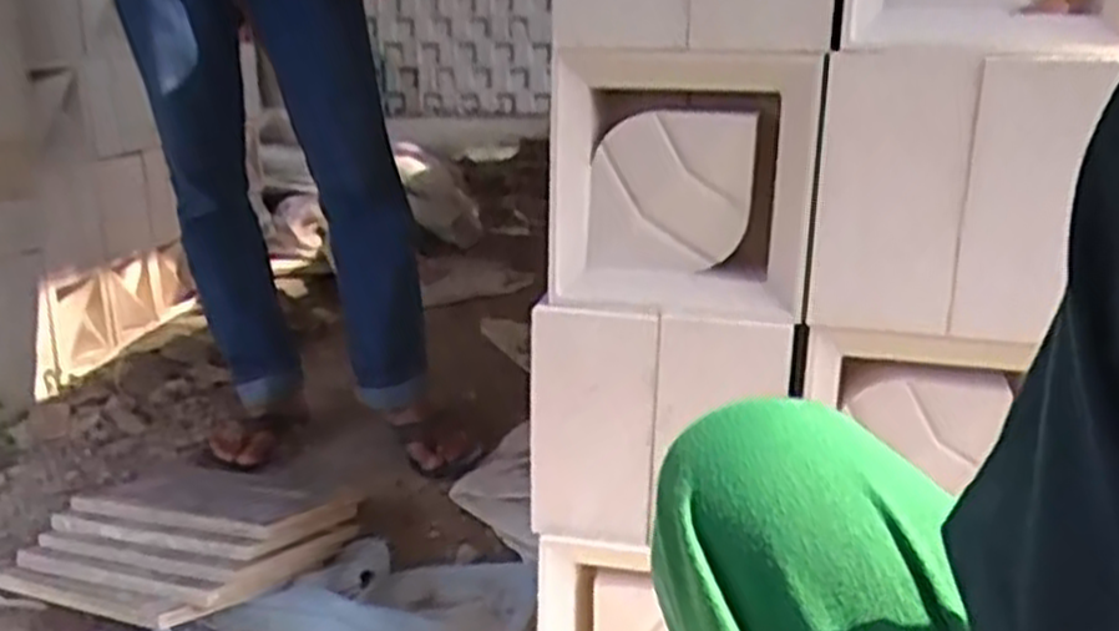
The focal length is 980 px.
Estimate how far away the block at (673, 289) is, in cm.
76.8
